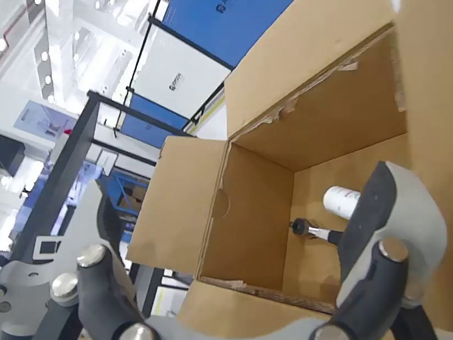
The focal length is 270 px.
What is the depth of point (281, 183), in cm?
48.5
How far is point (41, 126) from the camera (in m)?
3.192
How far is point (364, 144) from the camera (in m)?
0.392
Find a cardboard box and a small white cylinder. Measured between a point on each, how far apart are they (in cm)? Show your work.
Cardboard box: at (341, 107), depth: about 33.4 cm
Small white cylinder: at (339, 200), depth: about 34.7 cm
Difference in the image plane: about 11.9 cm
Depth difference = 34.7 - 33.4 = 1.3 cm
Straight-line distance = sqrt(difference in the image plane^2 + depth difference^2) = sqrt(11.9^2 + 1.3^2) = 12.0 cm
